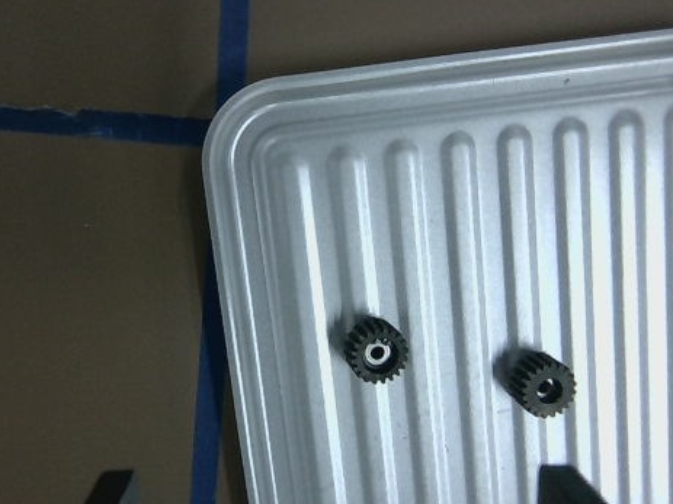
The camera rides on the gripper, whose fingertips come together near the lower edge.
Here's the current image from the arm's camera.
[INFO] the silver ribbed tray near (x=630, y=125) range from camera: 9.6 inches.
[INFO] the silver ribbed tray near (x=630, y=125) sideways distance from gripper: Right 4.4 inches.
